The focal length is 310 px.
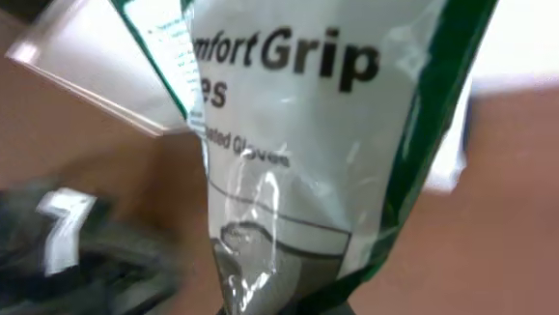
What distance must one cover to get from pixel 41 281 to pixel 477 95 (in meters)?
0.535

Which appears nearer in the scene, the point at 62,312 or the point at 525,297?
the point at 62,312

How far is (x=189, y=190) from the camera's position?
727mm

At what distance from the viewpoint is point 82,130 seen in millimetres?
937

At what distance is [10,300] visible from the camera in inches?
10.61

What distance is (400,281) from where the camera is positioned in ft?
1.227

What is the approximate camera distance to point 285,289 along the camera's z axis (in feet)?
0.210

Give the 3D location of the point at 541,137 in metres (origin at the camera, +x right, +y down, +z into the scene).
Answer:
(0.299, -0.023, 0.350)

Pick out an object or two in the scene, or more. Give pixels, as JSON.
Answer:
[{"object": "package", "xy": [306, 126]}]

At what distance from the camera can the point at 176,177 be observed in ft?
2.585

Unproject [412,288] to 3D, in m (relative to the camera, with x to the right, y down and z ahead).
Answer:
(0.156, 0.153, 0.363)

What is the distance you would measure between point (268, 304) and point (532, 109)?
44.2 centimetres

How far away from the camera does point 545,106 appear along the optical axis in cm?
36.0

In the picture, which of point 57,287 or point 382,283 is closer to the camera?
point 57,287

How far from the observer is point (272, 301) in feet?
0.203

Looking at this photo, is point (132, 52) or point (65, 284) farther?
point (132, 52)

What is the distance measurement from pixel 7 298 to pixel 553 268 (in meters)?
0.498

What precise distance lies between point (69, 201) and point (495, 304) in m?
0.440
